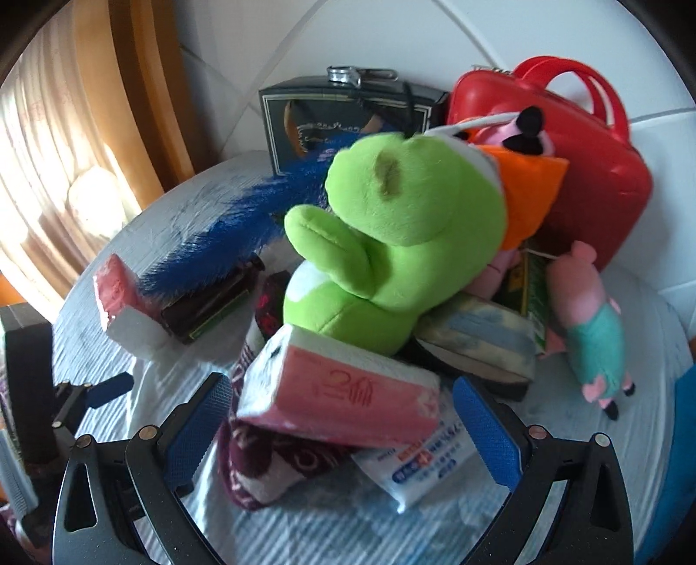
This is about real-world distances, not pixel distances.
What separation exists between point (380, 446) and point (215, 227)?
0.730 feet

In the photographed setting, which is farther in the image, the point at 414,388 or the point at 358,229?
the point at 414,388

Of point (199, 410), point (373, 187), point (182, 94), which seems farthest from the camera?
point (182, 94)

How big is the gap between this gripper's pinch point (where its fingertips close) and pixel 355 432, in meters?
0.043

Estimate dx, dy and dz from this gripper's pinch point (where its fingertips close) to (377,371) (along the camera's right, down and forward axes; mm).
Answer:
(19, 6, 20)

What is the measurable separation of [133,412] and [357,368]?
27.6cm

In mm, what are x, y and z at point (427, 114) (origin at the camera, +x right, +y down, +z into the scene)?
(104, -225, 264)

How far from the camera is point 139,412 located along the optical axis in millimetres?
217

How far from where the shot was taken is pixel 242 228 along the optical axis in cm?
19.9

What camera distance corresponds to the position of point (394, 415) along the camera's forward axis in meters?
0.145

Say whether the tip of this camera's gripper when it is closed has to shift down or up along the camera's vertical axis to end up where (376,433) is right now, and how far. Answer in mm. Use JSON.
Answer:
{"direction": "down", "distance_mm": 45}

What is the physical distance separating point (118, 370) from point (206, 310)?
166 mm

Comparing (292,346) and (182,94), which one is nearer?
(292,346)

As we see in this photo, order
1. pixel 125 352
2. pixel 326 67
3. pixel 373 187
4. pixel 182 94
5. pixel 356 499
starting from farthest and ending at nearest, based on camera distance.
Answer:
pixel 182 94, pixel 326 67, pixel 125 352, pixel 356 499, pixel 373 187

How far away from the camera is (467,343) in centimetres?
17.6

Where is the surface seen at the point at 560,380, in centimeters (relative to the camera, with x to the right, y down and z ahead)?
(25.4, 9.8, 22.7)

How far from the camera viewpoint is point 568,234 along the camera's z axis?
0.234 meters

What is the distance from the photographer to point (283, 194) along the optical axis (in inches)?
6.69

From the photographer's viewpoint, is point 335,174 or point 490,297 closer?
point 335,174

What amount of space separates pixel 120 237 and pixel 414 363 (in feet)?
1.906

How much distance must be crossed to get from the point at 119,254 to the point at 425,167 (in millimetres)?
530

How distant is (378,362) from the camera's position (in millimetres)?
152

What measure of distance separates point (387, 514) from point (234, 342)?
0.230 m

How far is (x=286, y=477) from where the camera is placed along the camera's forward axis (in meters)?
0.159

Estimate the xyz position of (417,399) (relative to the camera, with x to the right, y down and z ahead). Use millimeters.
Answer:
(47, 64, 155)

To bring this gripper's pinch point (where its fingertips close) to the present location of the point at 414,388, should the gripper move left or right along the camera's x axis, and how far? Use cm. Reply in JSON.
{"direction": "right", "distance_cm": 4.3}

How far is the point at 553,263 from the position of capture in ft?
0.732
